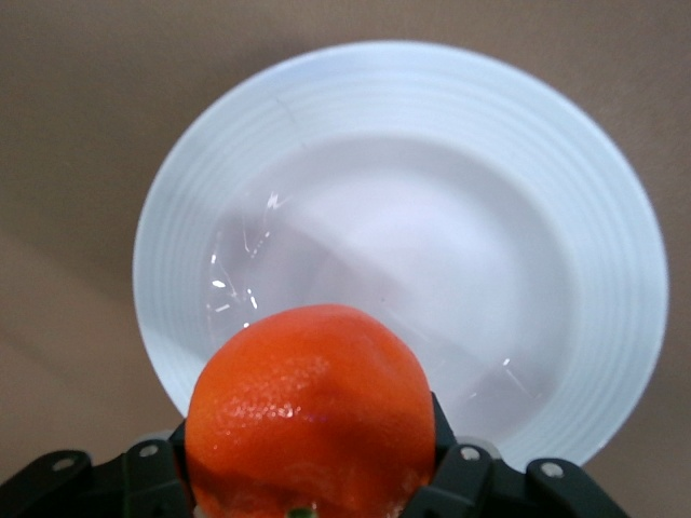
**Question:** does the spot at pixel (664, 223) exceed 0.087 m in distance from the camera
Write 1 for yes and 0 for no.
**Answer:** 1

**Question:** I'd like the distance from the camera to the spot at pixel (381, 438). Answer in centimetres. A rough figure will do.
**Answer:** Estimated at 11 cm.

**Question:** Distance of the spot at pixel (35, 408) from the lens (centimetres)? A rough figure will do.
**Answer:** Roughly 26 cm.

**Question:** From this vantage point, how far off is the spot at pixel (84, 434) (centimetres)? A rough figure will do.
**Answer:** 26 cm.

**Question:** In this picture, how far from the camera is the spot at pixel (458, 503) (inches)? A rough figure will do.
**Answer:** Around 3 in.

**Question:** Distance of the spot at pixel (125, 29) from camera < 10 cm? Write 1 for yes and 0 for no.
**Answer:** 0

